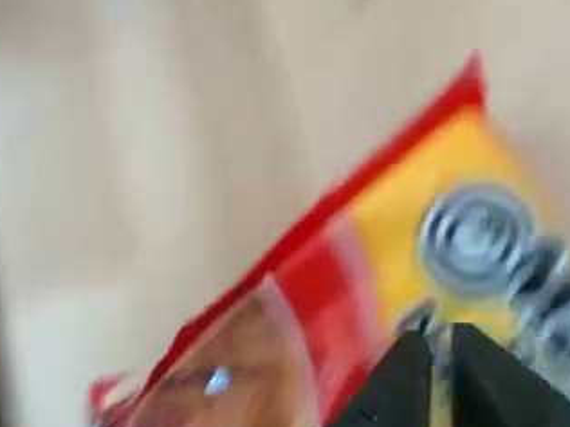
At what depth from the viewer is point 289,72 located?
0.151 metres

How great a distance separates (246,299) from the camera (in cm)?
11.5

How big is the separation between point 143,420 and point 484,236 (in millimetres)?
76

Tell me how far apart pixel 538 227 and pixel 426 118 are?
3.1cm

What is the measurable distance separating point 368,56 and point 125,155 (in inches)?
2.71

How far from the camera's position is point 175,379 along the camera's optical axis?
0.118 m

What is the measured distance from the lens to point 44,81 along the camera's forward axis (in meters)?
0.175

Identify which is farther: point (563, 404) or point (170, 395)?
point (170, 395)

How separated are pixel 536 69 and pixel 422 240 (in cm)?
5.6

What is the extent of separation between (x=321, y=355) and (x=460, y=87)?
7.2 cm

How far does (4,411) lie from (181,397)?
0.240ft

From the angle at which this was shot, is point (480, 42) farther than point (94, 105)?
No

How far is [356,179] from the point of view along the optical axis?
115 millimetres

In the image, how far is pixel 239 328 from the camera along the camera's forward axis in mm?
115

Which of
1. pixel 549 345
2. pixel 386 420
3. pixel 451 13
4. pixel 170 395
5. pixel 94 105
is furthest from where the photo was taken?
pixel 94 105

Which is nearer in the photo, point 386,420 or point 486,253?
point 386,420

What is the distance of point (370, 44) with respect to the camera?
0.476 feet

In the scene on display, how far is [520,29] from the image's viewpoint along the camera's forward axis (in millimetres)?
133

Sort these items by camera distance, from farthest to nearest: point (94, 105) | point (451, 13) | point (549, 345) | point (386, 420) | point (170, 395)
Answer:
1. point (94, 105)
2. point (451, 13)
3. point (170, 395)
4. point (549, 345)
5. point (386, 420)

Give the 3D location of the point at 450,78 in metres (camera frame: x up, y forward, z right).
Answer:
(0.032, 0.137, 0.039)

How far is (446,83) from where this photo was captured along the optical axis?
0.450 ft

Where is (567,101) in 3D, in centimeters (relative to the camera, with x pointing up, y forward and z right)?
(2.6, 12.7, 6.4)

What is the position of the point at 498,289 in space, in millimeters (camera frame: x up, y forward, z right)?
(-14, 101, 39)
